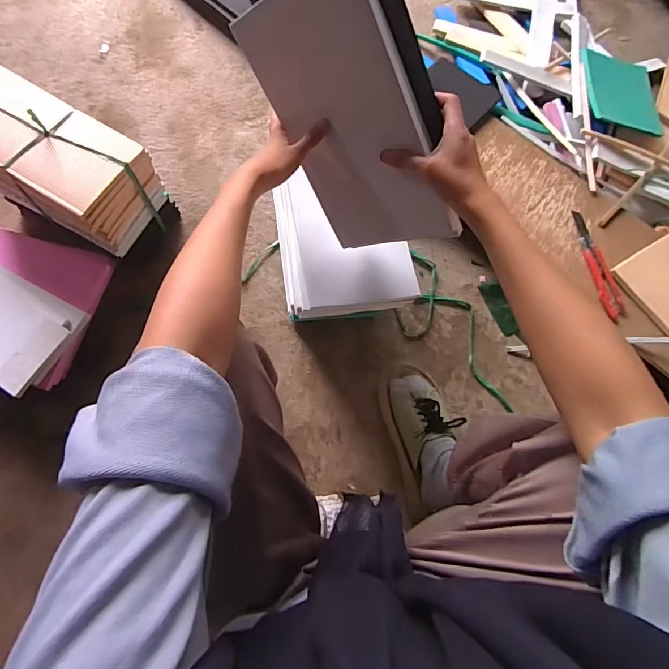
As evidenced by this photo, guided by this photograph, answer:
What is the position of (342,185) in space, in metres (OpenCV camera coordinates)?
(0.008, -0.177, 0.484)

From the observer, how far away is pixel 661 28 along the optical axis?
1046 millimetres

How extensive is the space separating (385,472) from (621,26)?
122.1 centimetres

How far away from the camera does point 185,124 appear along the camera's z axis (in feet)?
2.74

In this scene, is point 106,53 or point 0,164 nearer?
point 0,164

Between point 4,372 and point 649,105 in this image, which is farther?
point 649,105

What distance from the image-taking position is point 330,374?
0.76 metres

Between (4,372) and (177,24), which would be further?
(177,24)

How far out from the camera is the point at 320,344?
764 millimetres

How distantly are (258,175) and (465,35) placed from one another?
840mm

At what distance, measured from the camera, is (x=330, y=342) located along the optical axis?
75.9cm

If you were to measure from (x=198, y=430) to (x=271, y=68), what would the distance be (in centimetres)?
37.9

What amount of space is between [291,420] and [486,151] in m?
0.62

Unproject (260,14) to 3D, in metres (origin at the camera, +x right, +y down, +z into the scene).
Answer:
(-0.074, -0.318, 0.381)

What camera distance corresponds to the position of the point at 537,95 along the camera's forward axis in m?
0.86

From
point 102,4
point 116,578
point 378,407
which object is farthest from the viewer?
point 102,4

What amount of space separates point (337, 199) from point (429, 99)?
0.484 ft

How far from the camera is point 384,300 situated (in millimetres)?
582

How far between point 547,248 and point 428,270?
20.9 cm

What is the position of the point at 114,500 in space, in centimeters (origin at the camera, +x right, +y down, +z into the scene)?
(-10.6, 7.8, 20.7)

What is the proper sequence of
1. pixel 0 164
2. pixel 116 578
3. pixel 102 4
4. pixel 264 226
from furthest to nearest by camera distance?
pixel 102 4 → pixel 264 226 → pixel 0 164 → pixel 116 578

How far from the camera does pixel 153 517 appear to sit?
20.5 cm

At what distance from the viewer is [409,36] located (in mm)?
374
